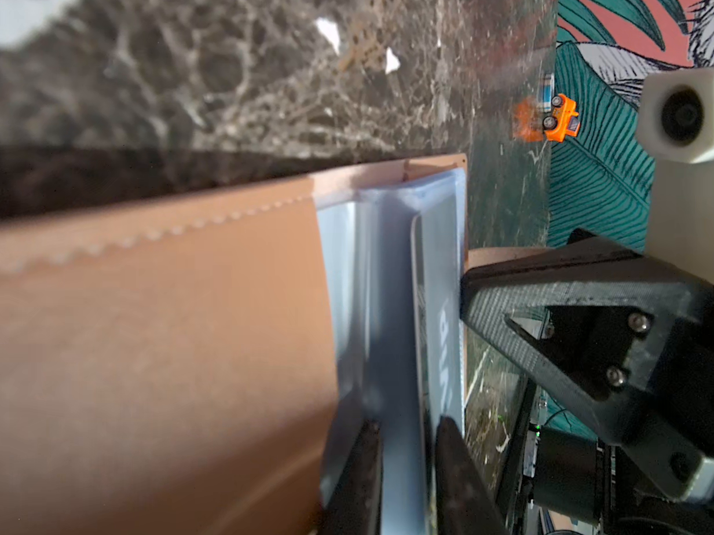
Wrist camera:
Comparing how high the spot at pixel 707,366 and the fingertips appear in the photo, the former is higher.
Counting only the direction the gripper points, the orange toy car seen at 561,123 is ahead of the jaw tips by 35 centimetres.
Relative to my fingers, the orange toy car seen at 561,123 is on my right.
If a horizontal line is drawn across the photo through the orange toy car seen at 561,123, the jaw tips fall below it.
